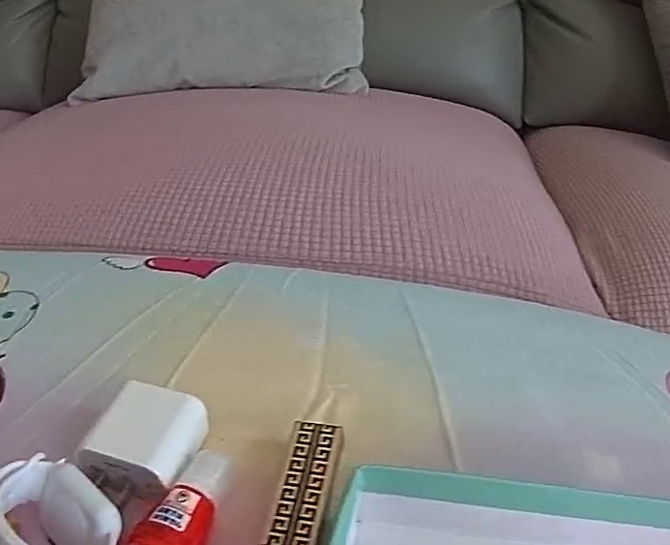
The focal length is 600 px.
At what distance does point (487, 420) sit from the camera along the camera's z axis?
0.266 m

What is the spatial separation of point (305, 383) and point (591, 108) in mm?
760

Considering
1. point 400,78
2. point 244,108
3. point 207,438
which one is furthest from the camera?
point 400,78

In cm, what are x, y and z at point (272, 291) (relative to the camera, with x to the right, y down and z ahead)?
(-3.7, 1.2, 35.2)

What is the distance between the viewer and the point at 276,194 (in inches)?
19.20

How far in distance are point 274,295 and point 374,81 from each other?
0.595 meters

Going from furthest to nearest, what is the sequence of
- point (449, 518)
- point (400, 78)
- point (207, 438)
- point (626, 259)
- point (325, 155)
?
1. point (400, 78)
2. point (325, 155)
3. point (626, 259)
4. point (207, 438)
5. point (449, 518)

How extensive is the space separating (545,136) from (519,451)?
2.313 ft

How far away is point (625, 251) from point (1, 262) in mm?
510

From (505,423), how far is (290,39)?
633 millimetres

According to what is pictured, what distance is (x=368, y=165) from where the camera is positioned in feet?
1.818

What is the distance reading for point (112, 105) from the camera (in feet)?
2.412

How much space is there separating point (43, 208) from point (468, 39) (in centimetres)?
66.8

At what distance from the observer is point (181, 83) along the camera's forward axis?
2.494 ft

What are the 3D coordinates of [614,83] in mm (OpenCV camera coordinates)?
(427, -308, 806)

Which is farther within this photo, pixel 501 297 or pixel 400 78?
pixel 400 78

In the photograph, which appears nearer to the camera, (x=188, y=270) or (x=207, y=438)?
(x=207, y=438)

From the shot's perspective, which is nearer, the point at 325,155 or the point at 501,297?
the point at 501,297

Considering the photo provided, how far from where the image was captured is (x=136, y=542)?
0.183m

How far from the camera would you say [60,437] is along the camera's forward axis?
0.789 feet

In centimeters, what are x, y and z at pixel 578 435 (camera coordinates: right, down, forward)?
(11.9, 6.9, 26.2)

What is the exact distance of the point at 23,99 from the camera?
0.962 m

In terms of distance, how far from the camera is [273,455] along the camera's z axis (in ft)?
0.792
